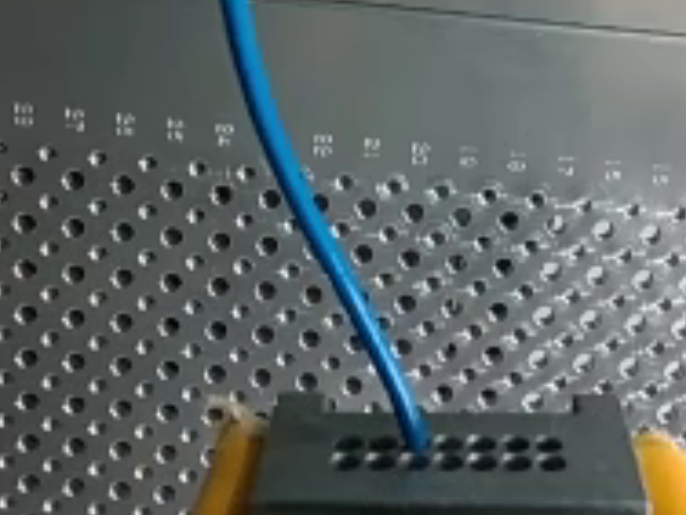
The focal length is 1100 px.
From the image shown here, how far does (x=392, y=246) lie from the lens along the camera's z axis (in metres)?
0.460

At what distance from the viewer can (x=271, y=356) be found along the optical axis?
477 millimetres

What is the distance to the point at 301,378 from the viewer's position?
48.2cm

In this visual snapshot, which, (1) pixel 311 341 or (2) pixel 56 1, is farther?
(1) pixel 311 341

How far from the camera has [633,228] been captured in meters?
0.450

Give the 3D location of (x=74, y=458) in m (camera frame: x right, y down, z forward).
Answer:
(-0.118, 0.089, 0.496)

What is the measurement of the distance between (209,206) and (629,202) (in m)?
0.173

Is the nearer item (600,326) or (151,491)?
(600,326)

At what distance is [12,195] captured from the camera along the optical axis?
0.465m

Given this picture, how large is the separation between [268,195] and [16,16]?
118 mm

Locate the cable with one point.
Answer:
(290,184)

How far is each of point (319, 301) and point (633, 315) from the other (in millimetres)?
135

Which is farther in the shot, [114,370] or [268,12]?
[114,370]

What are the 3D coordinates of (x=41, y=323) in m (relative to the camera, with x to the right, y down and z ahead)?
(-0.127, 0.028, 0.479)

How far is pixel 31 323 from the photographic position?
0.480 meters

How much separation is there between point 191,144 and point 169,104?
0.70 inches

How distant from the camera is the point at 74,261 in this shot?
47.1 cm

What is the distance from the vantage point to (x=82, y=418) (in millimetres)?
490
